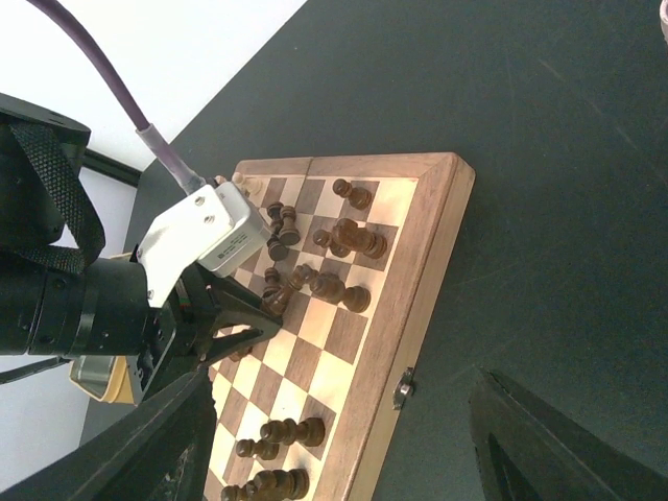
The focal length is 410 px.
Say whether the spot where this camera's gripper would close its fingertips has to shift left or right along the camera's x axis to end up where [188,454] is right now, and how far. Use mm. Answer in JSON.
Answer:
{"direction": "left", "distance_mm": 31}

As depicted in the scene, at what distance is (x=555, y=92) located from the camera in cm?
23.8

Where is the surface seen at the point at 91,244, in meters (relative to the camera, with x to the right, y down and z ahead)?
(-0.124, -0.004, 0.211)

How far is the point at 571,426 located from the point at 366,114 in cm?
33.0

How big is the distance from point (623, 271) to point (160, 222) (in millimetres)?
245

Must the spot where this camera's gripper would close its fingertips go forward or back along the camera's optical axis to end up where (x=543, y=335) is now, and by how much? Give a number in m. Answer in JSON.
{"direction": "forward", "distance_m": 0.107}

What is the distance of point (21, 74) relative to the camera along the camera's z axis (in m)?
0.672

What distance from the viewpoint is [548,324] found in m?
0.203

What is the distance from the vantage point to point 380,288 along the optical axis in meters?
0.256

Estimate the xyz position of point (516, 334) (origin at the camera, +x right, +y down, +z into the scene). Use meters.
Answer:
(0.097, 0.043, 0.212)

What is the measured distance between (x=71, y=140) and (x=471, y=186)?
22.1 cm

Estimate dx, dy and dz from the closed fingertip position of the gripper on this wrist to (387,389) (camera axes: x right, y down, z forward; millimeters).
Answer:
(31, 47, 140)

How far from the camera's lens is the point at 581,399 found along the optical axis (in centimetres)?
18.3

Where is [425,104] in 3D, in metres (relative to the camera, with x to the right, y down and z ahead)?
(0.073, -0.112, 0.312)

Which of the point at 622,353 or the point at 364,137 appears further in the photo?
the point at 364,137

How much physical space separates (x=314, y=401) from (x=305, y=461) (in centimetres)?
3.7

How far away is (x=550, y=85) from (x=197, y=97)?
0.631 metres

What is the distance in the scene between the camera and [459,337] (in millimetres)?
234

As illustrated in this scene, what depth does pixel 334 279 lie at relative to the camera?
266 mm

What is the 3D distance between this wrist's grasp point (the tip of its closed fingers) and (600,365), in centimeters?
14.8

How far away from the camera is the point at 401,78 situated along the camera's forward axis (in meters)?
0.342

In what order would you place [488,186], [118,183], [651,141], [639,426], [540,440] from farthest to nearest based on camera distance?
1. [118,183]
2. [488,186]
3. [651,141]
4. [639,426]
5. [540,440]

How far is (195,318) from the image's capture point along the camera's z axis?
0.228 metres

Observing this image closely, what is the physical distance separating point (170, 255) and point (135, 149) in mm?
717

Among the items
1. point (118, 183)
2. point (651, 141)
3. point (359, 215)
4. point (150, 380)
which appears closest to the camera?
point (651, 141)

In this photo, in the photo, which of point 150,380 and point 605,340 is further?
point 150,380

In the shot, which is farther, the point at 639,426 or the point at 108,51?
the point at 108,51
